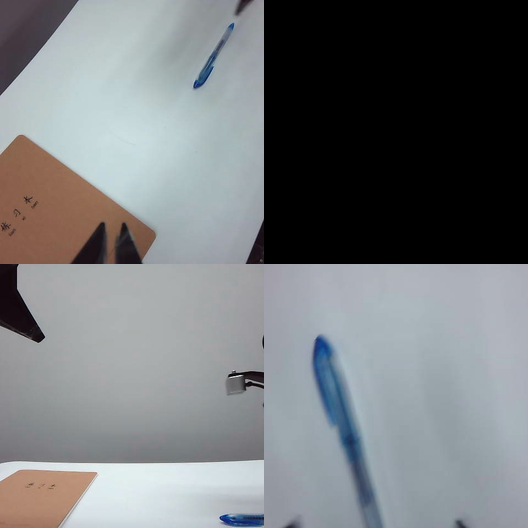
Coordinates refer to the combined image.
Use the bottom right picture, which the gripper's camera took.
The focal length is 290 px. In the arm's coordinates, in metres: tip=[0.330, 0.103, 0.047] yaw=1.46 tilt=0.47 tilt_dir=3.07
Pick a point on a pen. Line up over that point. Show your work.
Pen: pixel (348, 443)
Where the gripper would land: (388, 459)
Offset right in the image ≈ -0.025 m
Offset up in the image ≈ 0.010 m
Image right, in the arm's axes = (cos(yaw), sin(yaw)) = (cos(1.46), sin(1.46)) = (0.111, 0.994)
Image up, in the arm's axes = (-sin(yaw), cos(yaw)) = (-0.994, 0.111)
Move = offset right · image right + offset up · image up = -0.025 · (0.111, 0.994) + 0.010 · (-0.994, 0.111) = (-0.013, -0.024) m
Target = tip + move = (0.330, 0.103) + (-0.013, -0.024) = (0.317, 0.079) m
Length of the move = √((-0.013)² + (-0.024)²) = 0.027 m
Already lined up (within 0.02 m)? 0.027 ≥ 0.02, so no
